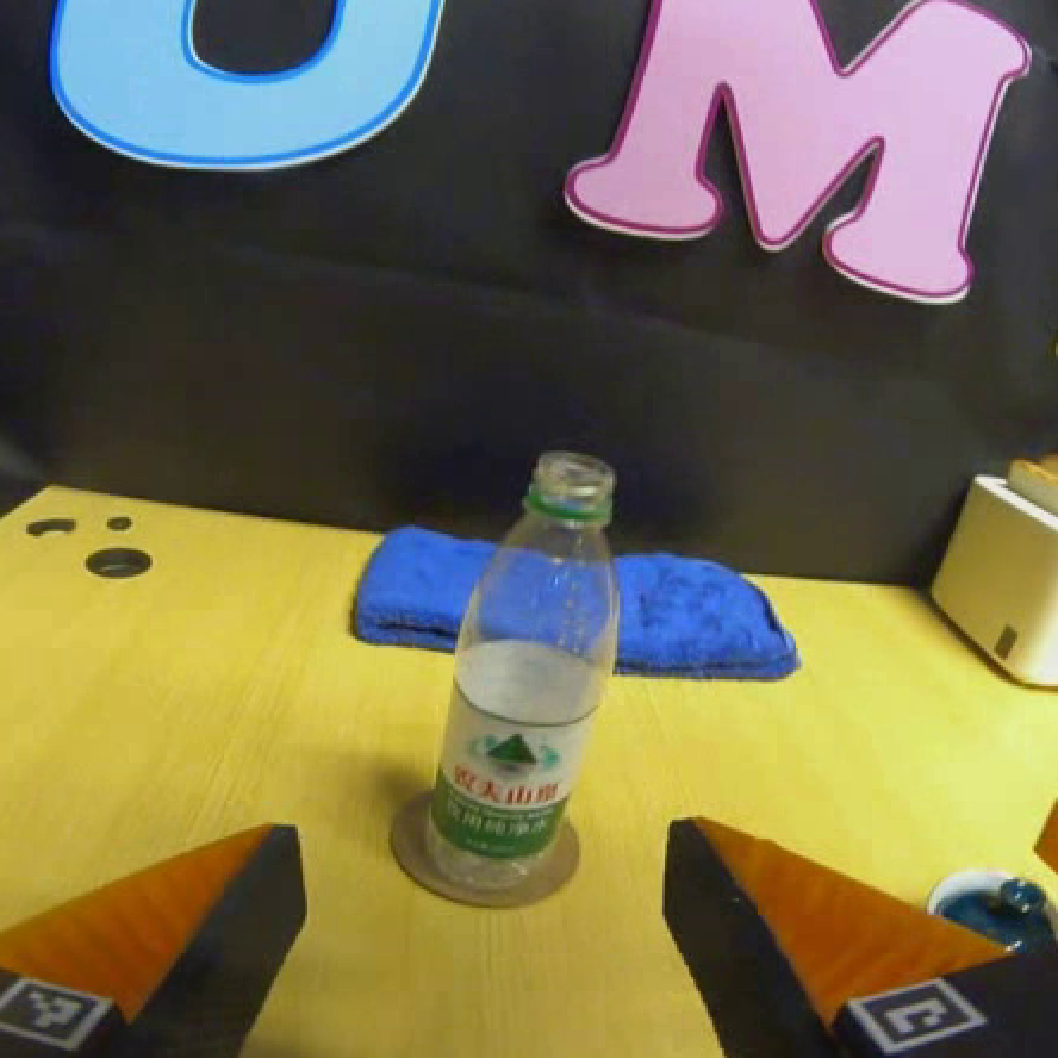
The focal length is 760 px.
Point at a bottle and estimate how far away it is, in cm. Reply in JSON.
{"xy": [539, 635], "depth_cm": 26.3}
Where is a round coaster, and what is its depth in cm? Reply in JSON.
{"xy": [411, 818], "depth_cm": 35.5}
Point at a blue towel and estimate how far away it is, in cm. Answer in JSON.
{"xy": [696, 623], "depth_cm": 55.2}
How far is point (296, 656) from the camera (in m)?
0.49
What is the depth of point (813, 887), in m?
0.11
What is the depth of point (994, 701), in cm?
52.0
